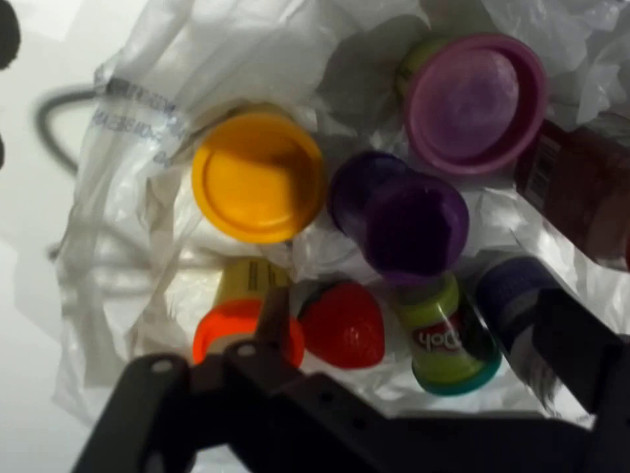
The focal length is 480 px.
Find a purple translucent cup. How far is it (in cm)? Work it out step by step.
Pixel: (474, 86)
Edge pixels: (404, 113), (546, 96)
Size in pixels = √((546 − 404)² + (113 − 96)²) = 143 px
Real size ≈ 5.1 cm
Distance = focal length × real size / size in pixels = 480 × 5.1 / 143 = 17.1 cm
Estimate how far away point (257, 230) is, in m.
0.189
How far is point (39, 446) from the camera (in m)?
0.330
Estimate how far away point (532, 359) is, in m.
0.219
